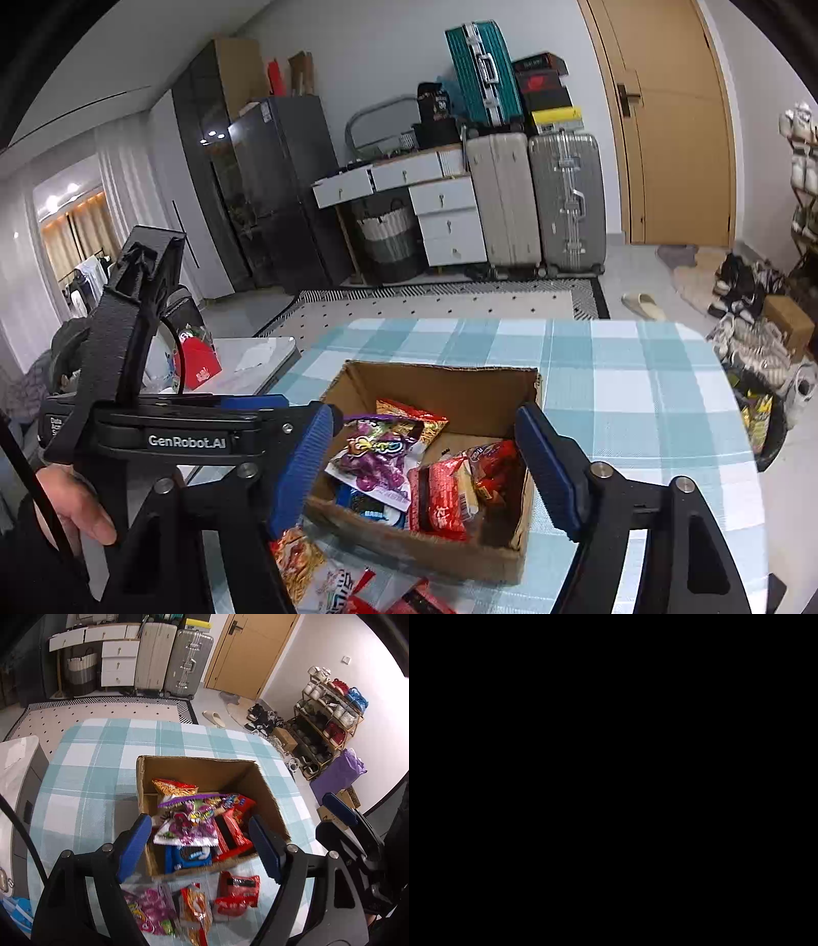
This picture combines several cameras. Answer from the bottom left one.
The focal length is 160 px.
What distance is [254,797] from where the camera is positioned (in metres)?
0.323

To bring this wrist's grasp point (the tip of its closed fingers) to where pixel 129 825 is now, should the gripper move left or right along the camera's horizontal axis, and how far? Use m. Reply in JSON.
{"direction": "left", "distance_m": 0.141}

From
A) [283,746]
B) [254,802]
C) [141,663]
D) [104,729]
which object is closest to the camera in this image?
[254,802]

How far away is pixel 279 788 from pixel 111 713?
63.92 inches

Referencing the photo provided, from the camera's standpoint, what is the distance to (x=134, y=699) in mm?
1598

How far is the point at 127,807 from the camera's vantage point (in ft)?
1.000

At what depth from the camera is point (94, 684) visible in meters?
1.367

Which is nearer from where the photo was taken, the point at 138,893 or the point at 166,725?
the point at 138,893

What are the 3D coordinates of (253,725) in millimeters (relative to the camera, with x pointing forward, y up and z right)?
(1997, 696, 720)

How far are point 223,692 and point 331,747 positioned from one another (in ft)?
6.613

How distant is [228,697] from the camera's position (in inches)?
98.27

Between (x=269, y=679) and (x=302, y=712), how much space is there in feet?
4.041

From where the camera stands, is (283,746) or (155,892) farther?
(283,746)

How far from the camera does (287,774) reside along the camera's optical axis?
1.858 ft

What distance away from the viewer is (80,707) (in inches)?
50.10

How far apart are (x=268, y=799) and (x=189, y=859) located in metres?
0.184

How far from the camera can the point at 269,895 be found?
0.279m

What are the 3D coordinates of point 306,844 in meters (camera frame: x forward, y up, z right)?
(0.376, -0.211, 0.327)

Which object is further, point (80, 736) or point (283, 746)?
point (283, 746)

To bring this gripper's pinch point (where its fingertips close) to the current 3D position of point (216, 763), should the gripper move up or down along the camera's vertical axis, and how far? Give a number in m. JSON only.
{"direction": "up", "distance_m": 0.059}

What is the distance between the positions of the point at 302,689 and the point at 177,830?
2737 millimetres

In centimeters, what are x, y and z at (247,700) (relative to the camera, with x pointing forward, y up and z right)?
(270.7, 146.0, 90.4)

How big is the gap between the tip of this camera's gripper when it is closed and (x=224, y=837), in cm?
18.0

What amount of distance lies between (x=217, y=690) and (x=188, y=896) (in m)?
2.944

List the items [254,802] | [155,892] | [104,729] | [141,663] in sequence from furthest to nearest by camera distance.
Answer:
[141,663]
[104,729]
[254,802]
[155,892]

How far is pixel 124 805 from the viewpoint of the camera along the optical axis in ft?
0.997

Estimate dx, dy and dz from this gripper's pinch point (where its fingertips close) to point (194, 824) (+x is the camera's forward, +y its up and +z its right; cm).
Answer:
(10.6, -4.0, -1.0)
